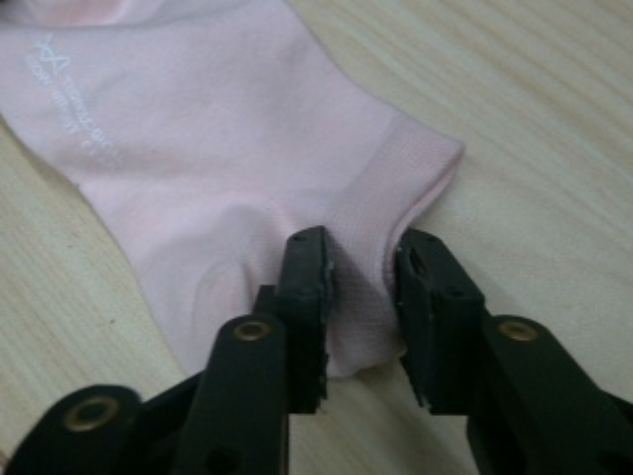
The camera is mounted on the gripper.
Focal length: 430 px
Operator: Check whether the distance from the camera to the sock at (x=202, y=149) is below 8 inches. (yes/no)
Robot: Yes.
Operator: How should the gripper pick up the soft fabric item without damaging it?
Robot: Pinch the cuff gently and lift slowly.
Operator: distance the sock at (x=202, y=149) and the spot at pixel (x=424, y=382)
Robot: About 2.7 inches.
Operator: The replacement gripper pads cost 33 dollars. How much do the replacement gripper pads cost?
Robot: The replacement gripper pads cost 33 dollars.
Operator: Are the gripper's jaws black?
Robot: Yes, they are black.
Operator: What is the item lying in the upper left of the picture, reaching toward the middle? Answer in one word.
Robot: Sock
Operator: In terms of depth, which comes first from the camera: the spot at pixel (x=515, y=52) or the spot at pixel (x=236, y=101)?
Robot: The spot at pixel (x=236, y=101).
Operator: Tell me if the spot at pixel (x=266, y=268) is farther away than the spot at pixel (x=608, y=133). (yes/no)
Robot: No.
